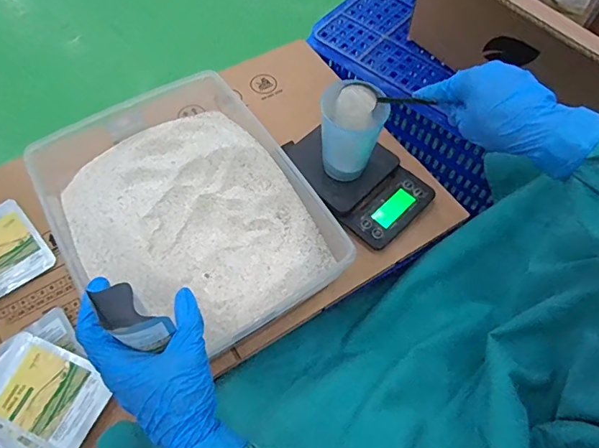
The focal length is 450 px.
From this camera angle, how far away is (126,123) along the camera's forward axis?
66.6 centimetres

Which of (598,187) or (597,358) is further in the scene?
(597,358)

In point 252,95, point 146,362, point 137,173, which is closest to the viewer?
point 146,362

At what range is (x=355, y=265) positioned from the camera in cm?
57.8

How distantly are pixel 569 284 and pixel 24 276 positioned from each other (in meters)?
0.64

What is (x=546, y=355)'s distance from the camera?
0.45 metres

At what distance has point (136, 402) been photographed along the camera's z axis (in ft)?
1.13

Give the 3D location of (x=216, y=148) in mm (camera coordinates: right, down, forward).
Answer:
(-117, -106, 625)

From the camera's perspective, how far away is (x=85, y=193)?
60.2 centimetres

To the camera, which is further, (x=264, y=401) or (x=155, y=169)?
(x=155, y=169)

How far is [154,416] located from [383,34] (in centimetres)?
74.9

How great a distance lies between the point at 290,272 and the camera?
1.766ft

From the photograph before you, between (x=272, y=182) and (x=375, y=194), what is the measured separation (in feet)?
0.47

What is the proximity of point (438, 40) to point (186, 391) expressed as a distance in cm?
69.8

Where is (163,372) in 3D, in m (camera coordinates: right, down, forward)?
(-0.103, 0.112, 0.339)

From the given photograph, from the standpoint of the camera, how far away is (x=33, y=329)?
1.692 feet

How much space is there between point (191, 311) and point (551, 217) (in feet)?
1.38

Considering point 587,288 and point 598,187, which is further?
point 587,288

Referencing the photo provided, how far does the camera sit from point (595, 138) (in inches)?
14.26

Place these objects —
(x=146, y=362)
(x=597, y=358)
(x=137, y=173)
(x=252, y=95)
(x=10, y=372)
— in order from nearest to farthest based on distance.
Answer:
(x=146, y=362), (x=597, y=358), (x=10, y=372), (x=137, y=173), (x=252, y=95)

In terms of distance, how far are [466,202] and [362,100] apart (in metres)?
0.42

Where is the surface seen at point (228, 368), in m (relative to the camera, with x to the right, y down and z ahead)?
(-0.081, 0.165, 0.511)

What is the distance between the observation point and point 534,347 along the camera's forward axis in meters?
0.46
